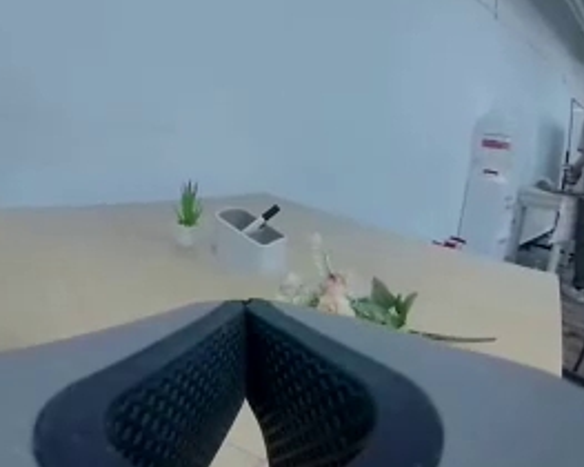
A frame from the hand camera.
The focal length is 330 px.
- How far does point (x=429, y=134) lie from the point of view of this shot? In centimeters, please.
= 203.1
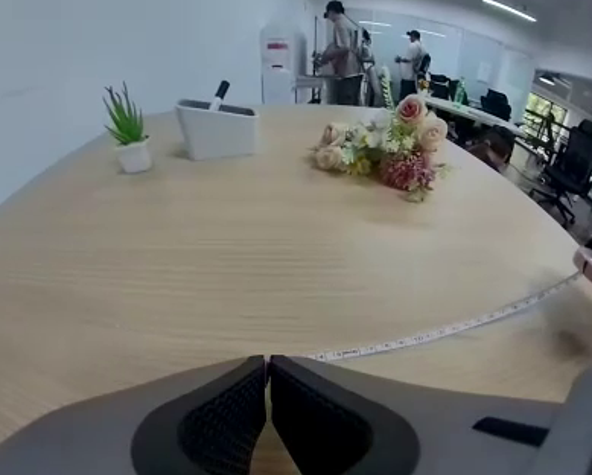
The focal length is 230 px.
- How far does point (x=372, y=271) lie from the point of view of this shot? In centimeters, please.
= 18.0
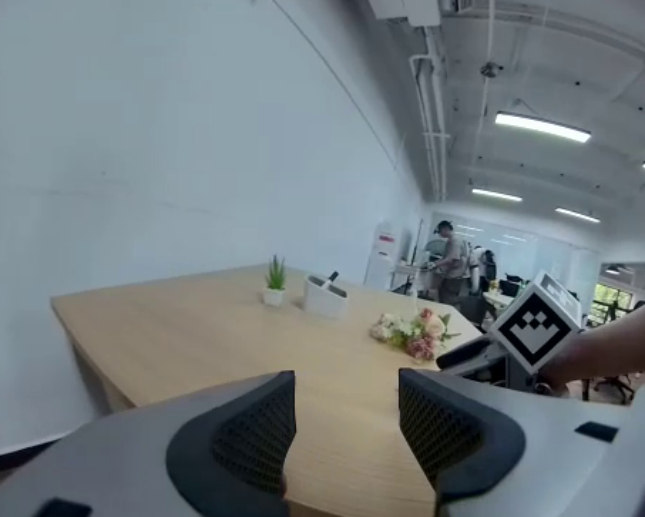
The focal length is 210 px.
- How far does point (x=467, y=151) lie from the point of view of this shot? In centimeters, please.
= 406.0
